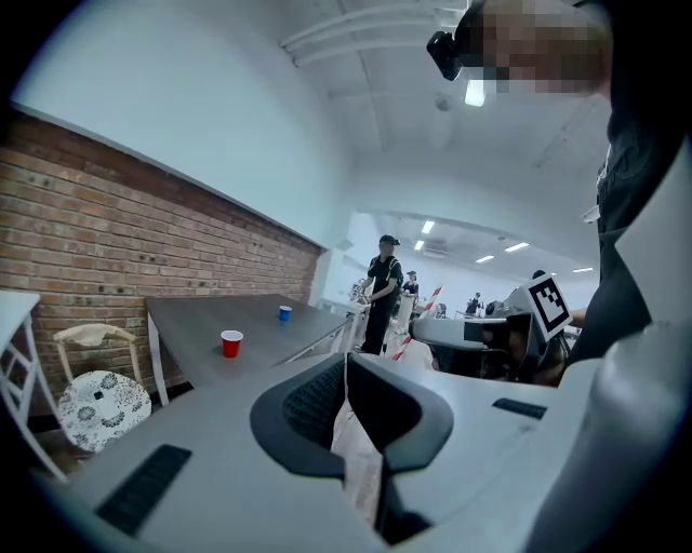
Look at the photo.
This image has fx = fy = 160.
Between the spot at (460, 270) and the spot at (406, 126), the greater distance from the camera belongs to the spot at (460, 270).
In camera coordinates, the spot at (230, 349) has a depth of 0.48 m.
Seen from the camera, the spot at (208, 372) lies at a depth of 0.37 m.
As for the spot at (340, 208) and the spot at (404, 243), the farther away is the spot at (404, 243).
